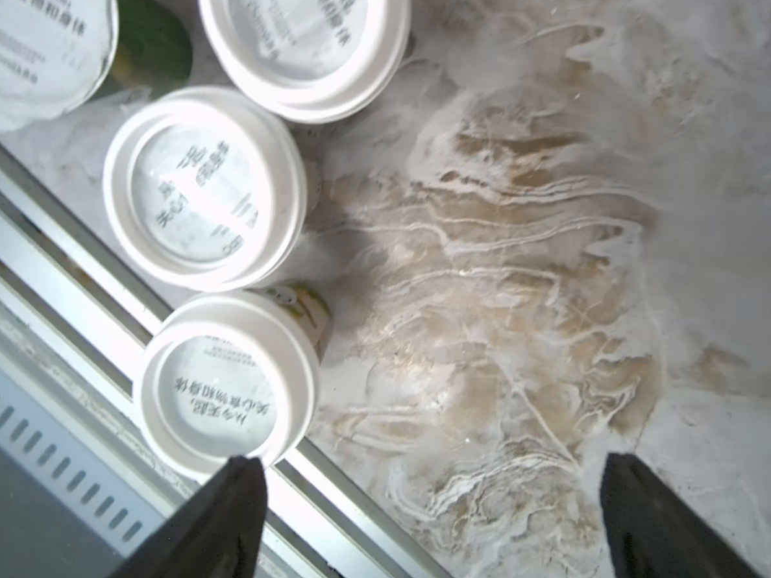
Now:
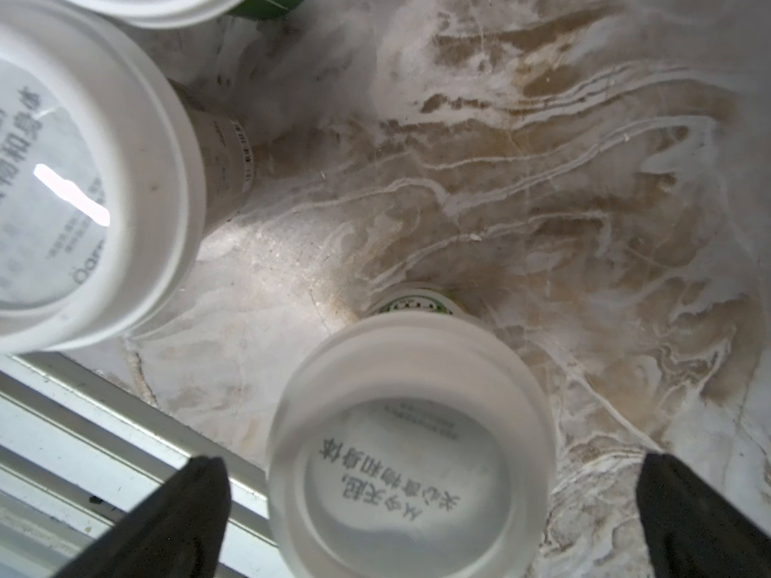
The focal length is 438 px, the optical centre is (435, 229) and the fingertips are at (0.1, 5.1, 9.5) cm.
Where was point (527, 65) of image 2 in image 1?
[517, 164]
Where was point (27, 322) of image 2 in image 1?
[195, 270]
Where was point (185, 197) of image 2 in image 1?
[294, 218]
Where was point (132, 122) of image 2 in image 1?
[279, 175]
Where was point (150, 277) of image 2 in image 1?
[265, 259]
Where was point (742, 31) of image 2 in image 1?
[668, 171]
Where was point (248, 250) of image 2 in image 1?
[304, 248]
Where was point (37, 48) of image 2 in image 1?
[241, 129]
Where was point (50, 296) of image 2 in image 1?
[208, 258]
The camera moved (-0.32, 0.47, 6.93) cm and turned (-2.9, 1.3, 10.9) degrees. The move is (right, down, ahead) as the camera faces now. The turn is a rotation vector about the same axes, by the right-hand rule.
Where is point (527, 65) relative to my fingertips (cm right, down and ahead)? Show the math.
In image 1: (517, 164)
Lens distortion: small, but non-square pixels can throw off triangulation
Depth ~ 15.7 cm
Right of the camera ~ 3.3 cm
Down from the camera ~ -5.5 cm
Offset = (right, down, depth) - fingertips = (3.3, -5.5, 15.7) - (0.1, 5.1, 9.5) = (3.2, -10.6, 6.2) cm
Is that point where the fingertips would close? no
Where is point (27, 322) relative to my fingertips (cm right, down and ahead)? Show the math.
In image 1: (195, 270)
Lens distortion: small
With the camera's turn undone = (195, 270) rotated by (2.9, -1.3, -10.9) degrees = (194, 294)
Disparity in x = 194 - 27 = 167 px
Pixels from centre = 194 - 435 = -241 px
Depth = (focal length * move right - pixels from centre * move ahead) / disparity = (438 * (-0.32) - (-241) * 6.93) / 167 = (-140.16 - (-1670.13)) / 167 = 1529.97 / 167 = 9.2 cm
Right of the camera ~ -8.6 cm
Down from the camera ~ 1.8 cm
Offset = (right, down, depth) - fingertips = (-8.6, 1.8, 9.2) - (0.1, 5.1, 9.5) = (-8.7, -3.3, -0.3) cm
Is that point where the fingertips would close? no
